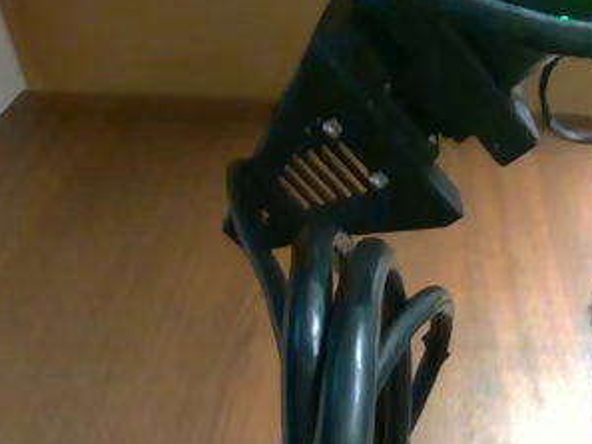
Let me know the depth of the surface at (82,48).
93.4 centimeters, roughly.
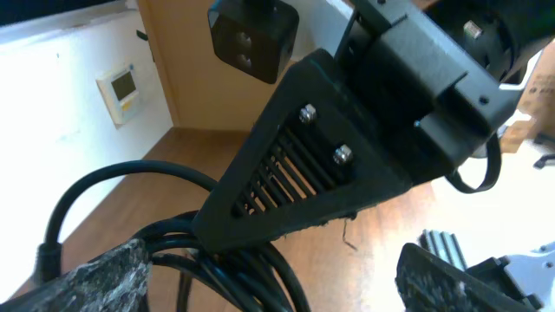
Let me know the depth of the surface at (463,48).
12.1 centimeters, roughly.
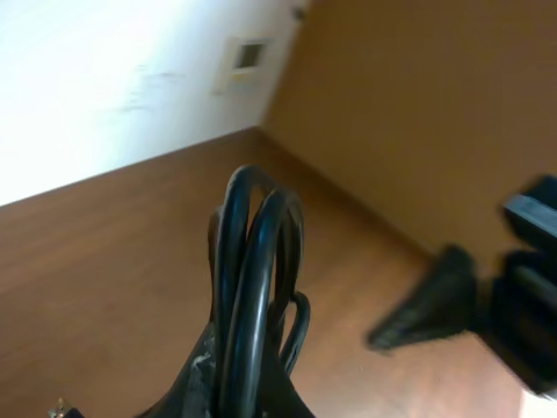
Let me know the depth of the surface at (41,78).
48.1 centimeters, roughly.
